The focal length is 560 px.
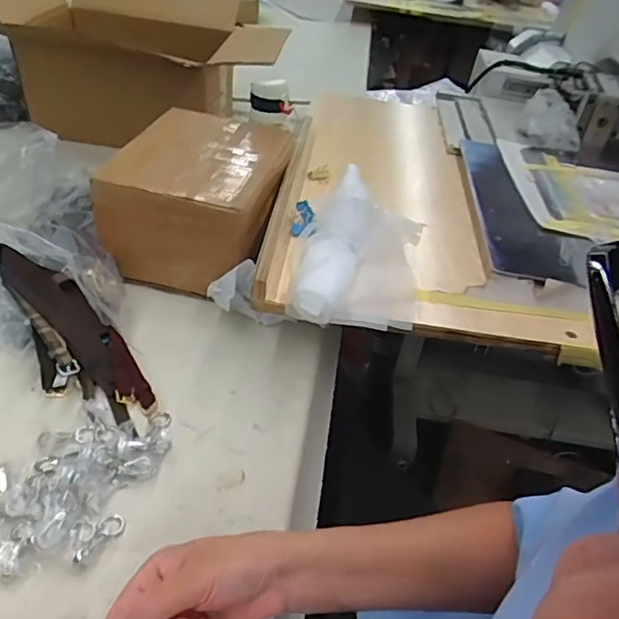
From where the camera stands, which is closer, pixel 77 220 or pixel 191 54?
pixel 77 220

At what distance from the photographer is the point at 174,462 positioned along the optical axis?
58.0 cm

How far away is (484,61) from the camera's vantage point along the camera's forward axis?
4.766 ft

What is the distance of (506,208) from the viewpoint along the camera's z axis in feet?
2.936

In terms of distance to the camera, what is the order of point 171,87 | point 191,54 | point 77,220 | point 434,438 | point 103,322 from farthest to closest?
1. point 434,438
2. point 191,54
3. point 171,87
4. point 77,220
5. point 103,322

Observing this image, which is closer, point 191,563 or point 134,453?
point 191,563

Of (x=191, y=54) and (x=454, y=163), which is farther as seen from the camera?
(x=191, y=54)

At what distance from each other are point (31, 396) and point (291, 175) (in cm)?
48.9

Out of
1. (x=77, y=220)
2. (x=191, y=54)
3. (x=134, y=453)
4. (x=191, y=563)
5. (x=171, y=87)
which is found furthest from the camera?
(x=191, y=54)

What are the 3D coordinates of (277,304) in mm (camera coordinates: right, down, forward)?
(-38, -6, 651)

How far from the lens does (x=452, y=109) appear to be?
1.356 m

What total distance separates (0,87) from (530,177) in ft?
3.466

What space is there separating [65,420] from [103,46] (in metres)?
0.716

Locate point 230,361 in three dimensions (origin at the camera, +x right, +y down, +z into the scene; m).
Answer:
(-0.096, 0.064, 0.686)

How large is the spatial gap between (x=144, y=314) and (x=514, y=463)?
41.43 inches

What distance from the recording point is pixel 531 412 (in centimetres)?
163.9

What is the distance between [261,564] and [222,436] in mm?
220

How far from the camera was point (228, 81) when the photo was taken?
1127 mm

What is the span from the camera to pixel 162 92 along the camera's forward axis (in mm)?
1081

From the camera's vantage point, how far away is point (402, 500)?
1.097 meters

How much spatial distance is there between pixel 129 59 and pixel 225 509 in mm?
843

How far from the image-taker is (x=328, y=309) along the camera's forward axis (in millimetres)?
616

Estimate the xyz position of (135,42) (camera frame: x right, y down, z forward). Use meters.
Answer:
(-0.394, -0.606, 1.280)
